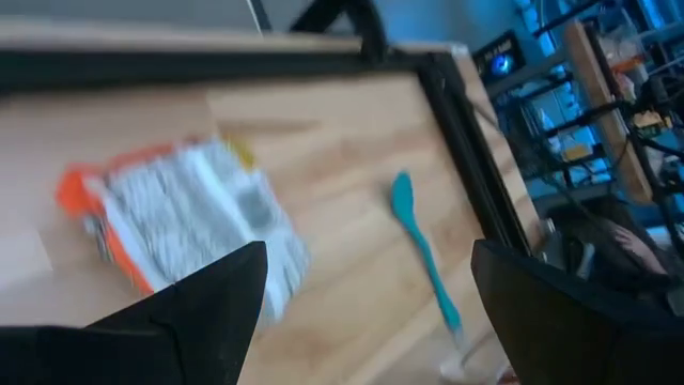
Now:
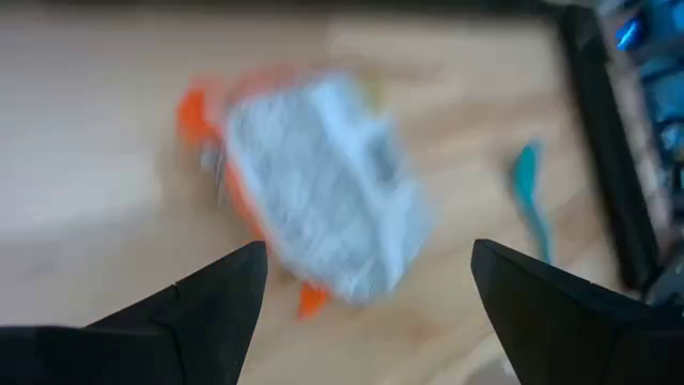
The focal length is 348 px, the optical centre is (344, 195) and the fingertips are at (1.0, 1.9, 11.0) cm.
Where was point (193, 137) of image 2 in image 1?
[75, 212]
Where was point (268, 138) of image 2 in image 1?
[146, 203]
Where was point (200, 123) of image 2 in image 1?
[80, 199]
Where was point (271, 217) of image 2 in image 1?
[156, 270]
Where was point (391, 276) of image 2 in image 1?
[275, 306]
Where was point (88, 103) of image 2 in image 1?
out of view
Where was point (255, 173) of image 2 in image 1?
[138, 235]
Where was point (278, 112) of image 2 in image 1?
[153, 180]
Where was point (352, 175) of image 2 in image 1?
[229, 224]
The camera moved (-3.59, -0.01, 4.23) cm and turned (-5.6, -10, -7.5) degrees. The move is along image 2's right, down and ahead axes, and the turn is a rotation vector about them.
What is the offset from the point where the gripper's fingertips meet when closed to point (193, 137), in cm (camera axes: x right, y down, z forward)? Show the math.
Match in image 1: (75, 212)
Lens distortion: small, but the parallax is too slight for a reliable depth
Estimated depth ~ 14.4 cm
Right of the camera = (x - centre x) * depth / focal length = (193 - 344) * 14.4 / 348 = -6.2 cm
Down from the camera = (y - centre y) * depth / focal length = (137 - 195) * 14.4 / 348 = -2.4 cm
From the fingertips = (right, down, depth) - fingertips = (-6.2, -2.4, 14.4) - (1.0, 1.9, 11.0) = (-7.2, -4.3, 3.4) cm
Between the fingers? no
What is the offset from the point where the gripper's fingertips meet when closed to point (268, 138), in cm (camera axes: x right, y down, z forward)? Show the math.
Match in image 1: (146, 203)
Lens distortion: small
With the camera's turn undone = (146, 203) rotated by (5.6, 10, 7.5) degrees = (222, 149)
Disparity in x = 222 - 268 = -46 px
Pixels from centre = 222 - 344 = -122 px
Depth = (focal length * move right - pixels from centre * move ahead) / disparity = (348 * (-3.59) - (-122) * 4.23) / (-46) = (-1249.32 - (-516.06)) / (-46) = -733.26 / (-46) = 15.9 cm
Right of the camera = (x - centre x) * depth / focal length = (268 - 344) * 15.9 / 348 = -3.5 cm
Down from the camera = (y - centre y) * depth / focal length = (138 - 195) * 15.9 / 348 = -2.6 cm
From the fingertips = (right, down, depth) - fingertips = (-3.5, -2.6, 15.9) - (1.0, 1.9, 11.0) = (-4.5, -4.5, 4.9) cm
Between the fingers? no
